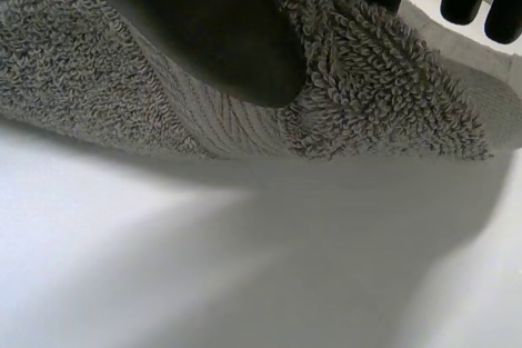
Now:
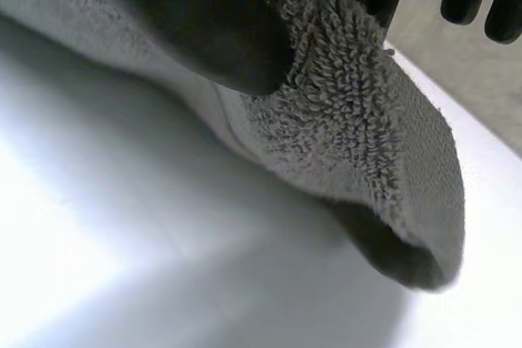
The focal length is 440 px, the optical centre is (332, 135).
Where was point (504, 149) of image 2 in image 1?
out of view
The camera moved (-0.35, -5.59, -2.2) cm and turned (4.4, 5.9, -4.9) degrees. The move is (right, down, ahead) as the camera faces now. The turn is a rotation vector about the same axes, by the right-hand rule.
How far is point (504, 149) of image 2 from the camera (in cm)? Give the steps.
Match in image 1: out of view, so can't triangulate
Depth ~ 62.9 cm
